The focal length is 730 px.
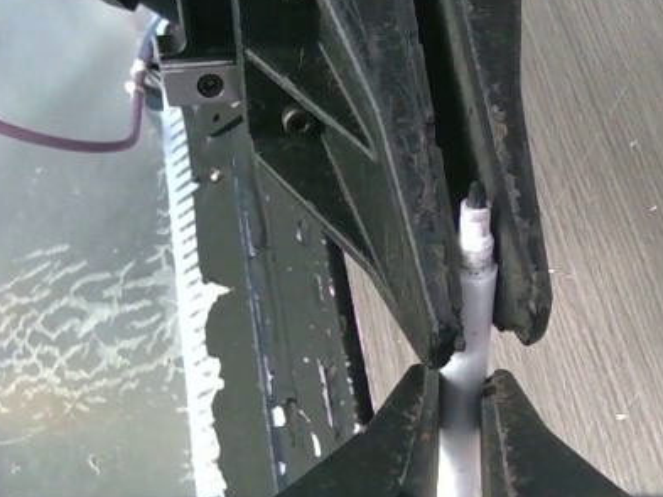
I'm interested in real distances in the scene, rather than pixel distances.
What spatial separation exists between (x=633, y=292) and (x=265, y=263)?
0.776 feet

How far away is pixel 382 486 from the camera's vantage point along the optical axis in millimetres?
85

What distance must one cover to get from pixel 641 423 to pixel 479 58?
0.729ft

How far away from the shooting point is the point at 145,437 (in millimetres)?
495

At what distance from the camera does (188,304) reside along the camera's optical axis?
50.4 cm

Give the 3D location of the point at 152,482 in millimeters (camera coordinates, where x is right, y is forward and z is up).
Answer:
(-109, 478, -148)

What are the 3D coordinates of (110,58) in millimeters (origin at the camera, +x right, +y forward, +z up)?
(-178, 662, 157)

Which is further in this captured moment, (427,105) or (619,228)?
(619,228)

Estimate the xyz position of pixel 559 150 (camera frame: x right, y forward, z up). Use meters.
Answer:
(0.113, 0.351, 0.049)

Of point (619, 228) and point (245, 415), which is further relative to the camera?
point (245, 415)

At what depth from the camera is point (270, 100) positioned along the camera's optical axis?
6.50 inches

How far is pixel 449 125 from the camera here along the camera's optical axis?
5.04 inches

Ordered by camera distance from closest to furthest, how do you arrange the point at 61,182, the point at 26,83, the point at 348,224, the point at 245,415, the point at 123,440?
the point at 348,224 → the point at 245,415 → the point at 123,440 → the point at 61,182 → the point at 26,83

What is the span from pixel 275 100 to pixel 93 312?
444 mm

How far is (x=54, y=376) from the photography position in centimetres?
58.5

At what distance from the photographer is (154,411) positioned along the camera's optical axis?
1.631ft

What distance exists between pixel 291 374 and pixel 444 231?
1.051ft

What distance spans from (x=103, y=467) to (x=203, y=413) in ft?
0.33

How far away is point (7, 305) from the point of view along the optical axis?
658 mm

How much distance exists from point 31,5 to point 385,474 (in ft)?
2.64

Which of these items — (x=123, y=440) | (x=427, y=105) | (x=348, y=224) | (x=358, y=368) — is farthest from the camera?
(x=123, y=440)

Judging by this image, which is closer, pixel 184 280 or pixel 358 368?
pixel 358 368

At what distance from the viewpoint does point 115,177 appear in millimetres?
604
